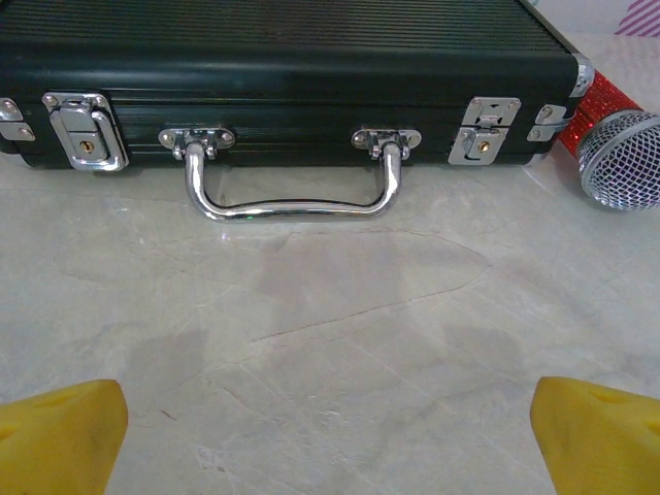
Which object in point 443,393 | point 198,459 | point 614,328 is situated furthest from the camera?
point 614,328

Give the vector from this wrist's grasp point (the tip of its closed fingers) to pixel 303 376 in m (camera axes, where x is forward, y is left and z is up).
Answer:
(0.063, 0.009, -0.014)

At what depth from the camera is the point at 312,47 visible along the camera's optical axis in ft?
0.61

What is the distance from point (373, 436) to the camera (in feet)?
0.47

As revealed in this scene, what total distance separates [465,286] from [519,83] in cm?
10.1

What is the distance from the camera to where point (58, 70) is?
17.2cm

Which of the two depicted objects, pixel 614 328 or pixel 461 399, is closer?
pixel 461 399

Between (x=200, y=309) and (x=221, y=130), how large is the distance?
0.09 metres

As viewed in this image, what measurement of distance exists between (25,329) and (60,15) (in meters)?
0.15

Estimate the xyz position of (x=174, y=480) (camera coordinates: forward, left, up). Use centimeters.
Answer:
(13.1, 4.9, -7.6)

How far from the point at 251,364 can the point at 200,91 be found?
0.12 meters

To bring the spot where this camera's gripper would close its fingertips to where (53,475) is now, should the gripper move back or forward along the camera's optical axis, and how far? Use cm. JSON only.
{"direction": "back", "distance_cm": 2.3}

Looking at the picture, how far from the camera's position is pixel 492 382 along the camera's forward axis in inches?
6.27

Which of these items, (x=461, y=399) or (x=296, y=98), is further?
(x=296, y=98)

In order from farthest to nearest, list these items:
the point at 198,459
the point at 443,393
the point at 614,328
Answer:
the point at 614,328 → the point at 443,393 → the point at 198,459

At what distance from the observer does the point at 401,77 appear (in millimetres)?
186

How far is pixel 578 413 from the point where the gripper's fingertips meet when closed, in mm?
51

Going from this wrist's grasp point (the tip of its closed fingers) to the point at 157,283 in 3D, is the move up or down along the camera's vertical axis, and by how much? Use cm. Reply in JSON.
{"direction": "up", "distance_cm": 2.0}

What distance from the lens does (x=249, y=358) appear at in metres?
0.16

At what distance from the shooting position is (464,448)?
143mm

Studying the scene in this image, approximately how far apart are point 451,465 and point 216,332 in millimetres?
100

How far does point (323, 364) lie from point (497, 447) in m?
0.07

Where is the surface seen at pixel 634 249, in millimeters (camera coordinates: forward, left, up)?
(210, -163, 0)

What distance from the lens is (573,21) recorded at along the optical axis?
385 millimetres

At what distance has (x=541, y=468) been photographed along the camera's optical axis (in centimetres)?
14.0

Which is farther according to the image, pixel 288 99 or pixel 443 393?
pixel 288 99

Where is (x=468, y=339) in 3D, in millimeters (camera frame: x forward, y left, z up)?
(170, -61, -38)
